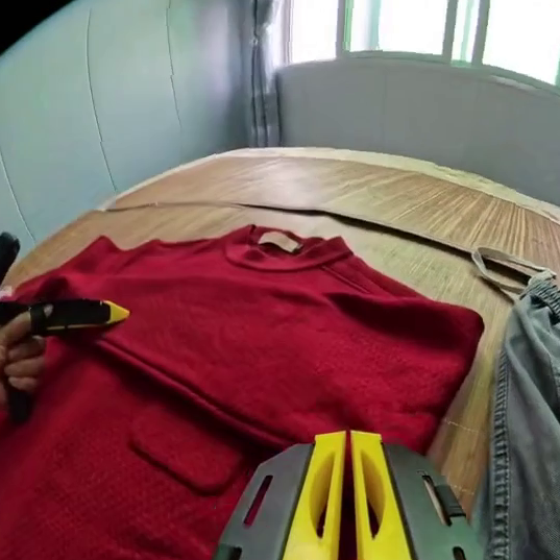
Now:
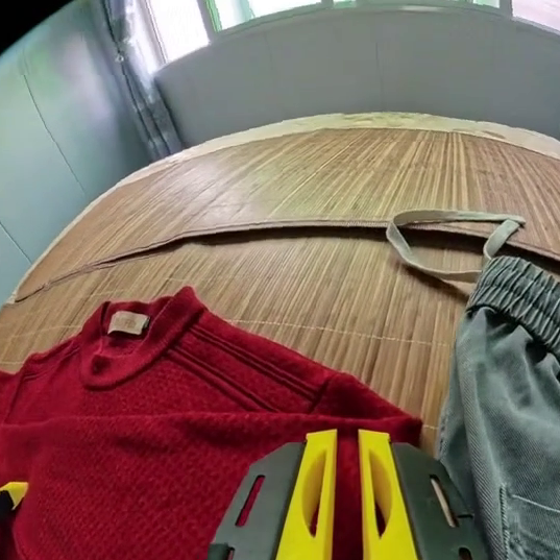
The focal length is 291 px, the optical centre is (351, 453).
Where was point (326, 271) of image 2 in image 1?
[432, 264]
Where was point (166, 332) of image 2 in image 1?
[323, 255]
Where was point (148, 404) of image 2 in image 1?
[304, 287]
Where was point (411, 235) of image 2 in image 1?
[486, 262]
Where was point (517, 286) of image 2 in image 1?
[548, 291]
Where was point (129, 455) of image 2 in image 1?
[289, 305]
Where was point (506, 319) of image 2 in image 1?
[540, 302]
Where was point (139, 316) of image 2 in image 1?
[291, 241]
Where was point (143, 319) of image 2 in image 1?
[295, 244]
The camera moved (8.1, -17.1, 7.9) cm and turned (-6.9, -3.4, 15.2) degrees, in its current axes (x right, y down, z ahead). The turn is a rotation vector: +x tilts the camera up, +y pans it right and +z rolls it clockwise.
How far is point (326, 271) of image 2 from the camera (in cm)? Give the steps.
Same point in image 1: (432, 264)
Lens distortion: too large to triangulate
Estimated depth ≈ 24.8 cm
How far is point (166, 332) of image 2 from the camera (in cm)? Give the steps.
Same point in image 1: (323, 255)
Lens distortion: too large to triangulate
Estimated depth ≈ 22.6 cm
